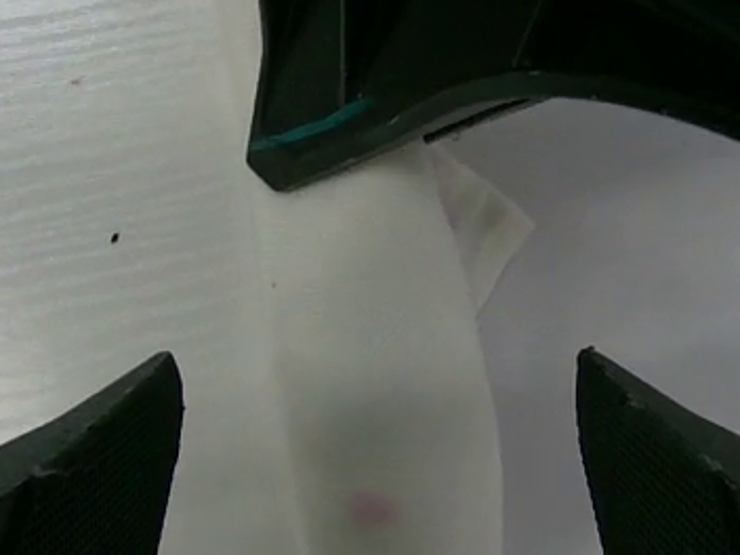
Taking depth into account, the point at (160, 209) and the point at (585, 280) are 0.111 metres apart.
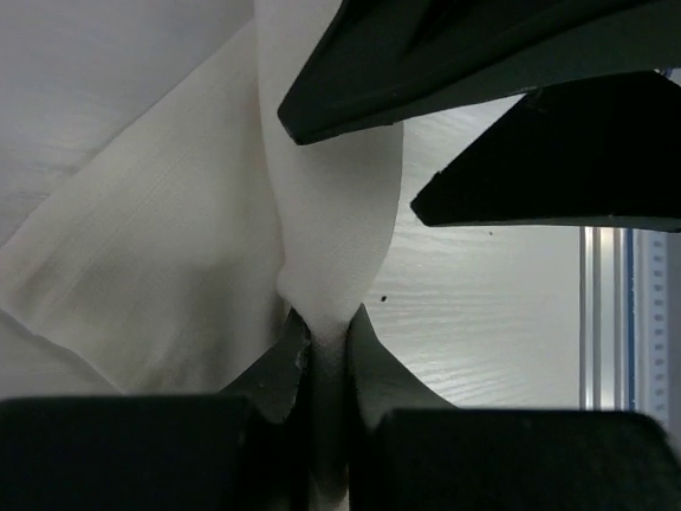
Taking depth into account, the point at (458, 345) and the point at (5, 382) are 0.164 metres apart.
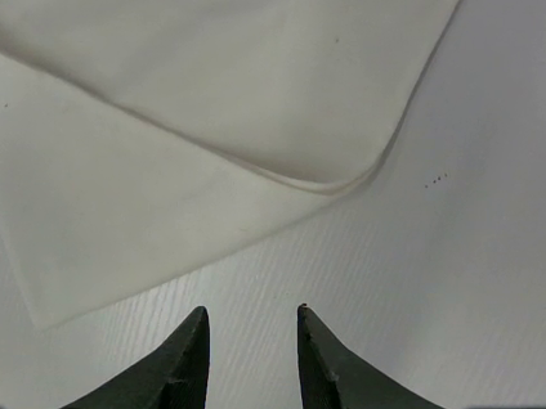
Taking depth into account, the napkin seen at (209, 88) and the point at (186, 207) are 0.075 metres apart.
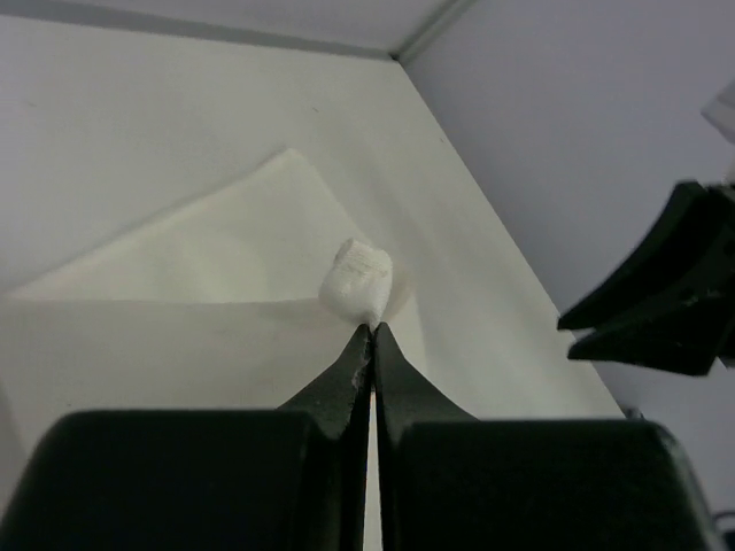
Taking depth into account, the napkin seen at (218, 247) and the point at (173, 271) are 0.039 metres apart.
